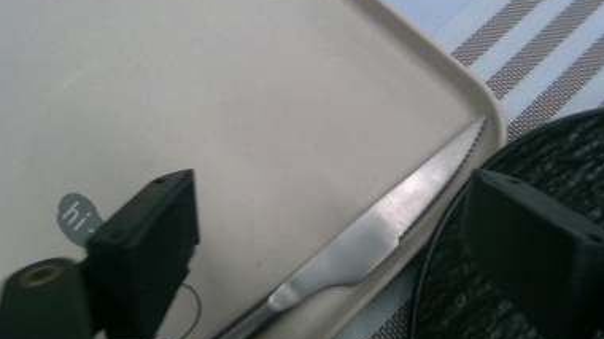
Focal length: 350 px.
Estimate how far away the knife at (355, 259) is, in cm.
15.3
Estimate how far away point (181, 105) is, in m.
0.178
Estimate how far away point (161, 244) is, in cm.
7.5
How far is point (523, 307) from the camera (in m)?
0.074
